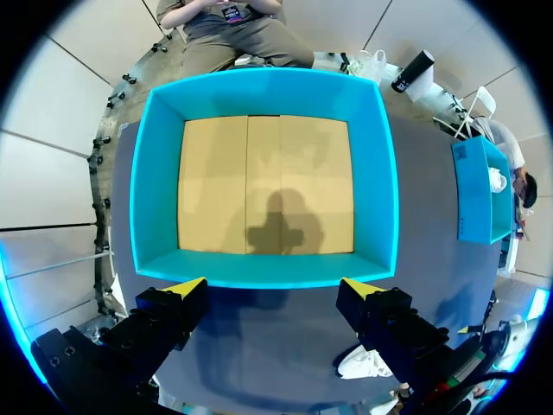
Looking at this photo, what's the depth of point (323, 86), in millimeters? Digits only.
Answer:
235
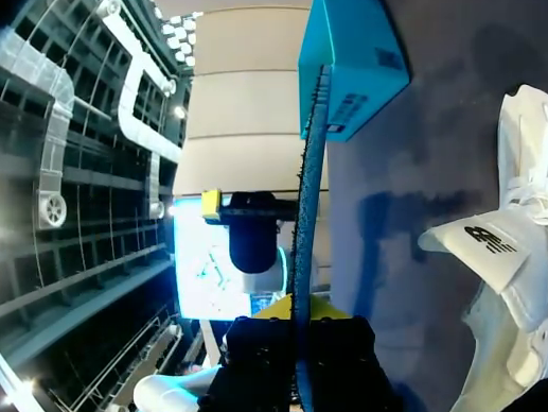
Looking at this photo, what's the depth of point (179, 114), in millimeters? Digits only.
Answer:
5658
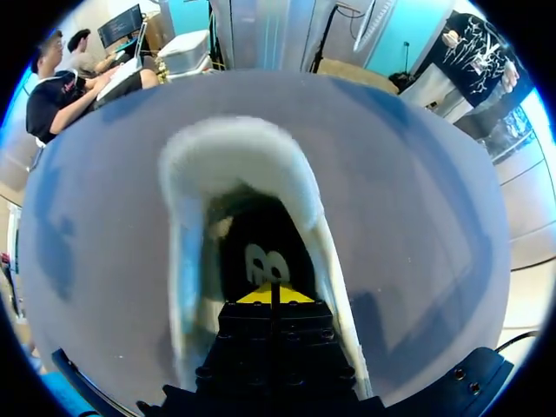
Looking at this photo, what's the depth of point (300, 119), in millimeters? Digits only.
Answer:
194
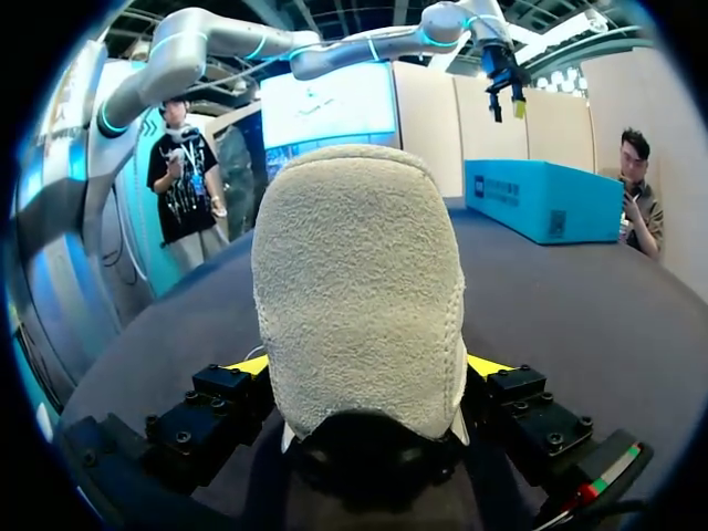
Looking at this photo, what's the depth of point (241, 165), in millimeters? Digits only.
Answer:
1937
